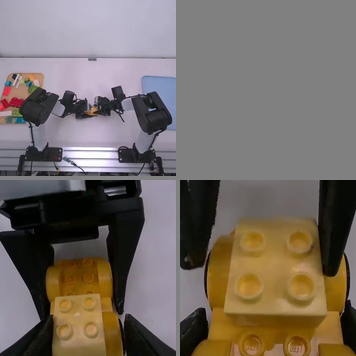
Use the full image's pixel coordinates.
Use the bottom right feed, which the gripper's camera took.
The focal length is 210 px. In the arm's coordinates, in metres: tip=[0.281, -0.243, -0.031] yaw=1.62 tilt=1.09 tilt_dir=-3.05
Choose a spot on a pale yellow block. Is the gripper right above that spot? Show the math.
Pale yellow block: at (275, 295)
Where the gripper would land: (270, 320)
Error right in the picture ≈ 0.005 m
Error up in the picture ≈ -0.001 m
Picture right, in the arm's axes = (cos(yaw), sin(yaw)) = (cos(1.62), sin(1.62)) = (-0.049, 0.999)
Picture up, in the arm's axes = (-sin(yaw), cos(yaw)) = (-0.999, -0.049)
Move = error right * picture right + error up * picture up = 0.005 * (-0.049, 0.999) + (-0.001) * (-0.999, -0.049) = (0.001, 0.005) m
New position = tip + move = (0.281, -0.243) + (0.001, 0.005) = (0.282, -0.238) m
Distance to move = sqrt(0.001^2 + 0.005^2) = 0.005 m
Lined up (within 0.02 m)? 0.005 < 0.02, so yes
